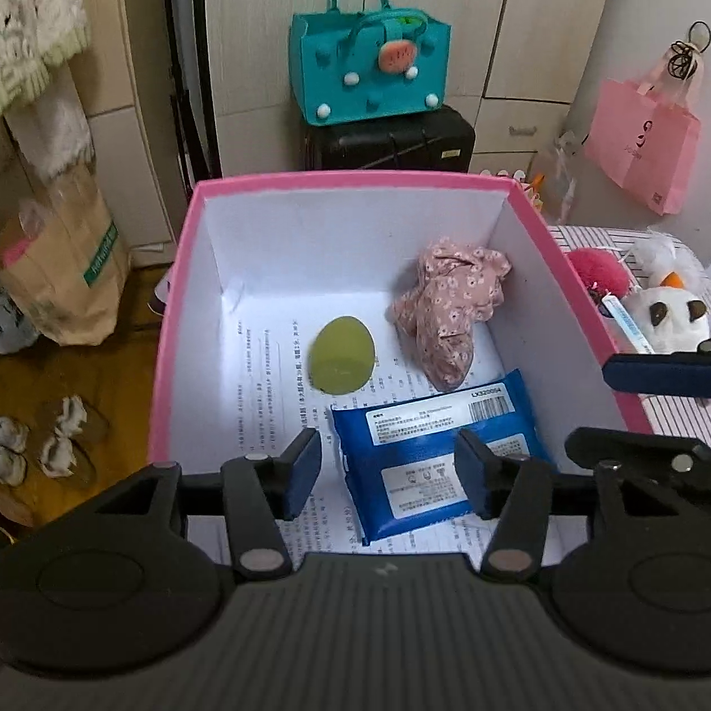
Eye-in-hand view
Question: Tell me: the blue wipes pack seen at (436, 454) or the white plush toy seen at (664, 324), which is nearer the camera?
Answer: blue wipes pack

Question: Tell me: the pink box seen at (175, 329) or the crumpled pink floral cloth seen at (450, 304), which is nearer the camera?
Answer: pink box

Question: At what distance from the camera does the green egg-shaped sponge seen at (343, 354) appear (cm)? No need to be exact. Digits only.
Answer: 25

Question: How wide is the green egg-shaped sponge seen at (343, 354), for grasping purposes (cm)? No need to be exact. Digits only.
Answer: 4

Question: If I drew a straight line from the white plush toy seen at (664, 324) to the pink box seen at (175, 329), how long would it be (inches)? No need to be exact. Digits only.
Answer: 13

